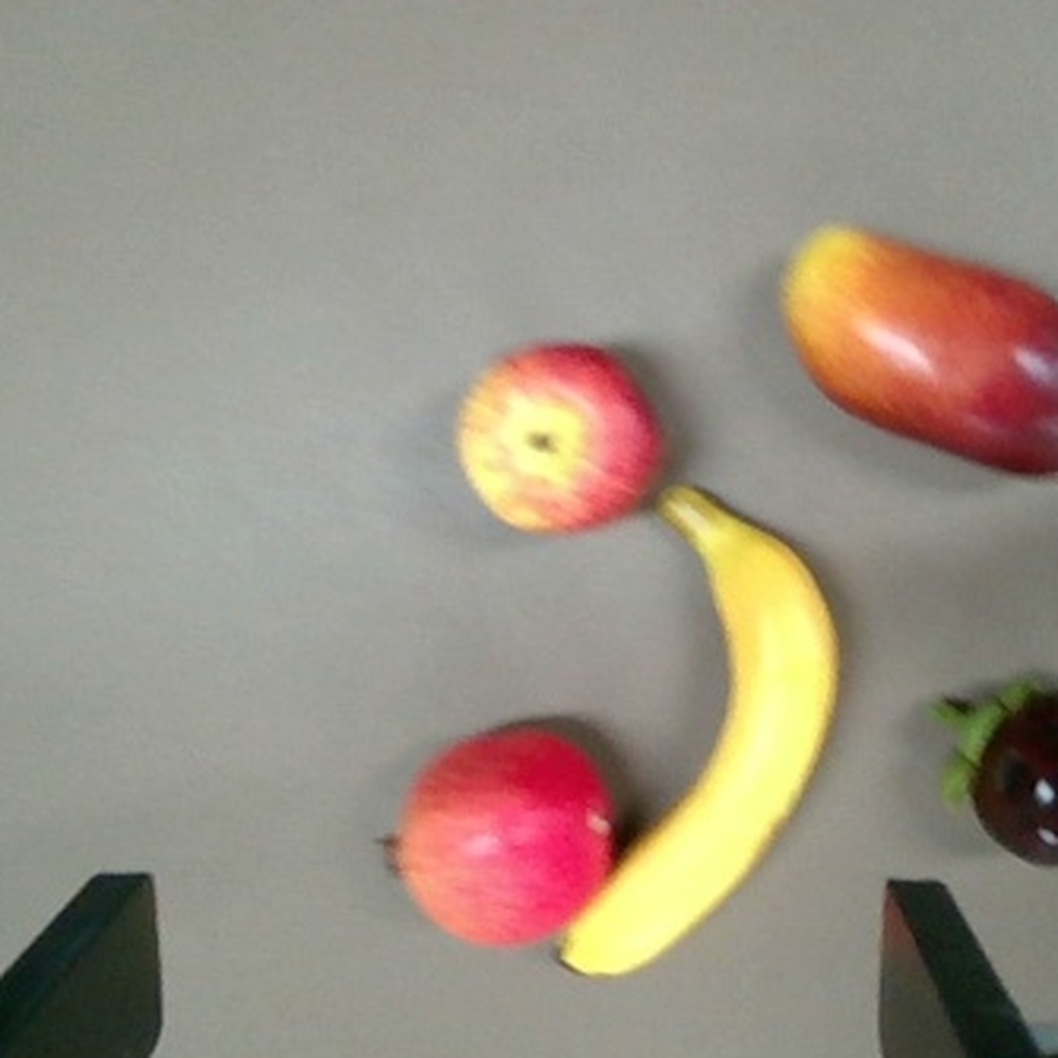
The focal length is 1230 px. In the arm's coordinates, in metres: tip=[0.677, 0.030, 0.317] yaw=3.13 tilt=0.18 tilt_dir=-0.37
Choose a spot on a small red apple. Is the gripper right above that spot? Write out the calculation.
Small red apple: pixel (505, 837)
Where the gripper would land: (712, 616)
Error right in the picture ≈ -0.067 m
Error up in the picture ≈ -0.070 m
Picture right, in the arm's axes = (cos(yaw), sin(yaw)) = (cos(3.13), sin(3.13)) = (-1.000, 0.012)
Picture up, in the arm's axes = (-sin(yaw), cos(yaw)) = (-0.012, -1.000)
Move = error right × picture right + error up × picture up = -0.067 × (-1.000, 0.012) + (-0.070) × (-0.012, -1.000) = (0.068, 0.069) m
Target = tip + move = (0.677, 0.030) + (0.068, 0.069) = (0.745, 0.099) m
Distance to move = √(0.068² + 0.069²) = 0.097 m
Lined up (within 0.02 m)? 0.097 ≥ 0.02, so no
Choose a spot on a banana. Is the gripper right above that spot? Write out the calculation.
Banana: pixel (707, 844)
Where the gripper would land: (712, 616)
Error right in the picture ≈ 0.000 m
Error up in the picture ≈ -0.079 m
Picture right, in the arm's axes = (cos(yaw), sin(yaw)) = (cos(3.13), sin(3.13)) = (-1.000, 0.012)
Picture up, in the arm's axes = (-sin(yaw), cos(yaw)) = (-0.012, -1.000)
Move = error right × picture right + error up × picture up = 0.000 × (-1.000, 0.012) + (-0.079) × (-0.012, -1.000) = (0.001, 0.079) m
Target = tip + move = (0.677, 0.030) + (0.001, 0.079) = (0.678, 0.109) m
Distance to move = √(0.001² + 0.079²) = 0.079 m
Lined up (within 0.02 m)? 0.079 ≥ 0.02, so no
